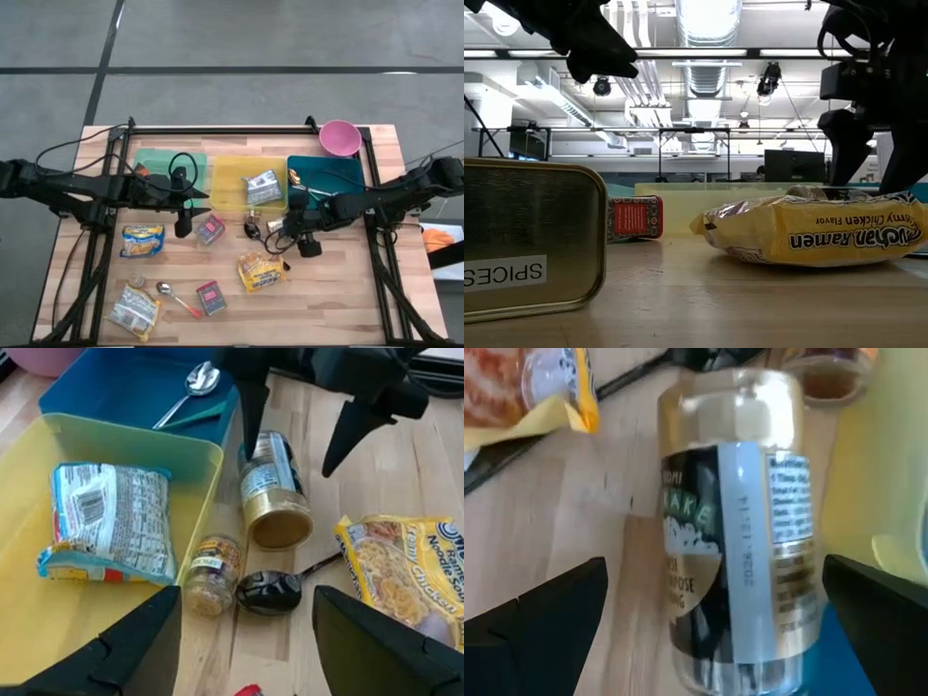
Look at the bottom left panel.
Input: is the camera less than 8 inches away from the silver food packet at 111,522
(yes/no)
Output: No
Input: From the viewpoint of this shot, is the blue tray at 124,390 under 10 inches away? (yes/no)
Output: No
Input: Quick check: how far is the small jar at 213,572 from the black spoon at 271,592? Measure in inches.
Output: 2.0 inches
Input: So how far away from us is the black spoon at 271,592 in this picture? Measure in inches.
Output: 12.7 inches
Input: How far is the small jar at 213,572 from where the picture was taken? Measure in inches.
Output: 12.2 inches
Input: Give me the range from the camera to point 111,442. Measure in inches.
Output: 15.6 inches
